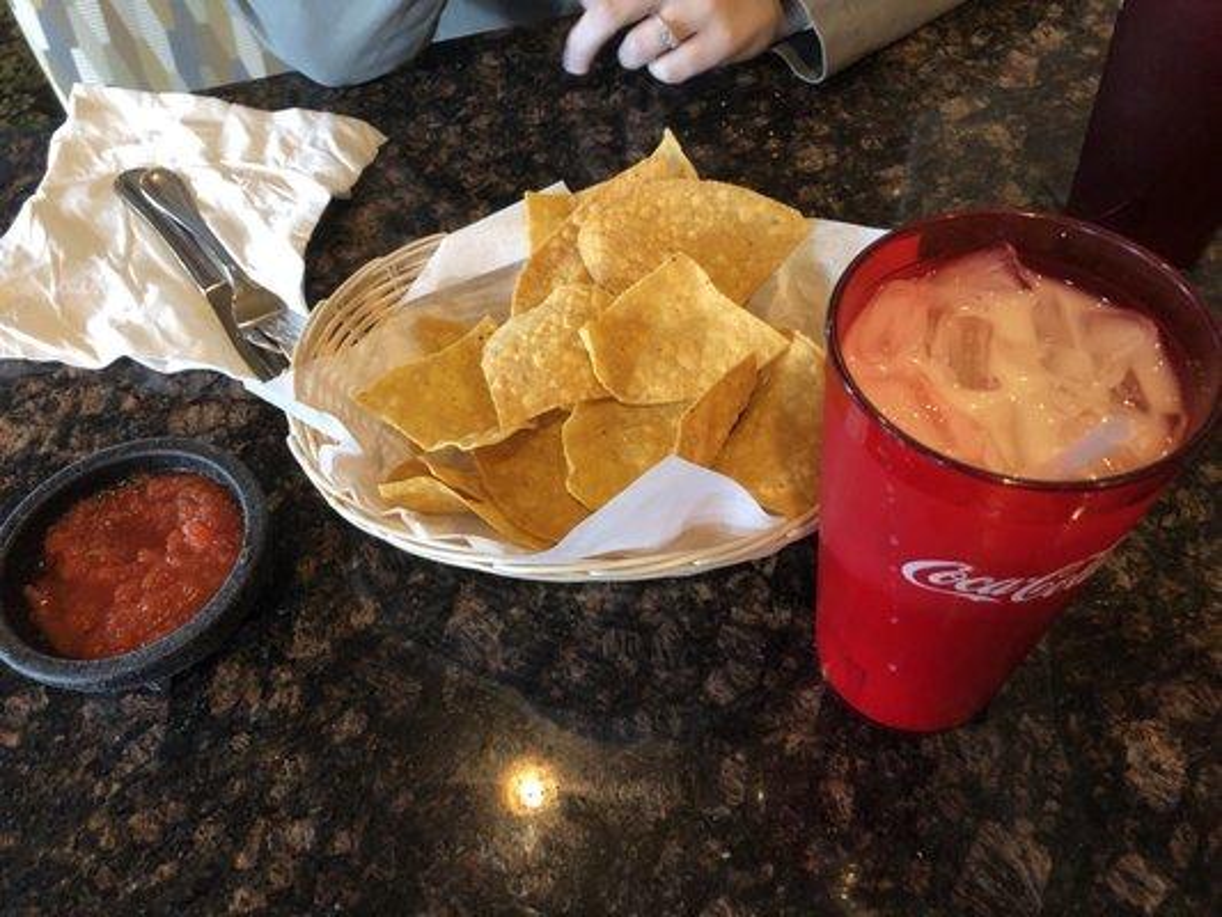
Prompt: In this picture, how far from the camera is the golden fried chip at [688, 230]?
Response: Maybe 24.6 inches.

Prompt: Of the golden fried chip at [688, 230] and the red plastic cup at [964, 523], name the bigger one.
Response: my pick is the red plastic cup

Prompt: How much is the width of the basket of tortilla chips at [578, 388]?
Response: It measures about 7.3 inches.

Prompt: Between the red plastic cup at [964, 523] and the basket of tortilla chips at [578, 388], which is further from where the shot was taken?
Response: The basket of tortilla chips is more distant.

Prompt: Width across the red plastic cup at [964, 523], please.
Response: Just about 3.1 inches.

Prompt: Report the depth value at the ice cube at [982, 273].
Response: The camera is 17.9 inches from the ice cube at [982, 273].

